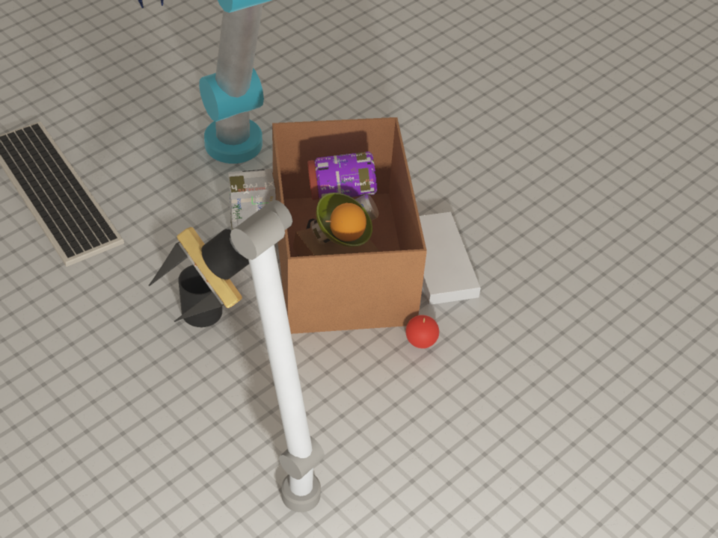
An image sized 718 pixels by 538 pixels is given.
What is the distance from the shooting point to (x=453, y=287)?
7.994 feet

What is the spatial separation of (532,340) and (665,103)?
33.33 inches

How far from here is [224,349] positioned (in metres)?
2.343

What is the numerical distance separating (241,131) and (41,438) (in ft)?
2.764

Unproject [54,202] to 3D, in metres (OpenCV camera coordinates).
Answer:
(-0.650, -0.143, 2.566)

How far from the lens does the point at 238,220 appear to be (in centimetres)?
247.2

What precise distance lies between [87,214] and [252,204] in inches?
14.70

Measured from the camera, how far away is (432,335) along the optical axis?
2329 millimetres

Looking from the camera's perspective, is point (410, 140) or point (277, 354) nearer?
point (277, 354)

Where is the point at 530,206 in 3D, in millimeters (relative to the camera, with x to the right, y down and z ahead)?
(379, -138, 2648)

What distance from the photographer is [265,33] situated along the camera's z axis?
118.79 inches

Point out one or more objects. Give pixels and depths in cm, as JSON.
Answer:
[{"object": "jar", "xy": [342, 175], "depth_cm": 238.7}]

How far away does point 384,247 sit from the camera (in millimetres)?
2540

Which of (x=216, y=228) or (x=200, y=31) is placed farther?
(x=200, y=31)

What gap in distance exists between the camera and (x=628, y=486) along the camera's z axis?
217.7 cm

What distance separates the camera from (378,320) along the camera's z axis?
2.380m

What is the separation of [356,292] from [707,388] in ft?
2.322
